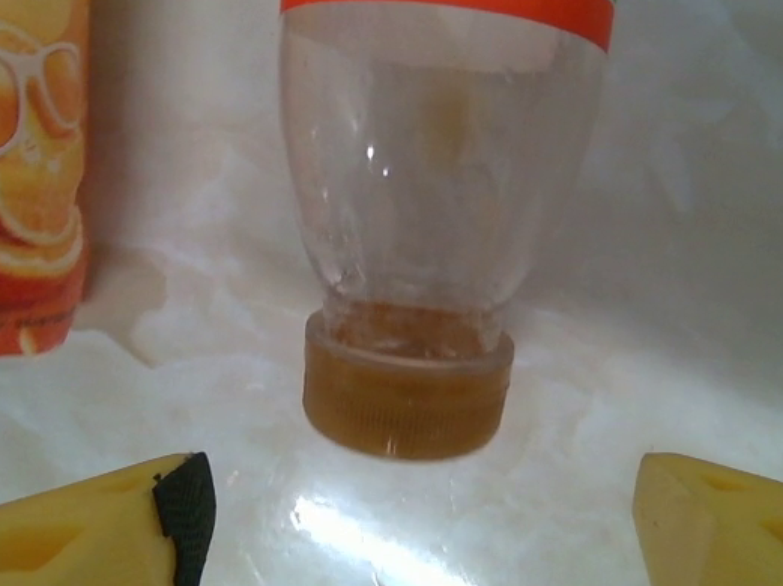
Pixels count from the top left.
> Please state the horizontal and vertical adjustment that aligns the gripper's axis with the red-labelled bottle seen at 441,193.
Right: 3mm, then up: 42mm.
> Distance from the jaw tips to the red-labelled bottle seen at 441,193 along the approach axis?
About 19mm.
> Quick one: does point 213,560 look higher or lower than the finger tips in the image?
Lower.
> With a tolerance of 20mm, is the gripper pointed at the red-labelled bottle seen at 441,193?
No.
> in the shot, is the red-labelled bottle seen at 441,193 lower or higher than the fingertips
Higher.
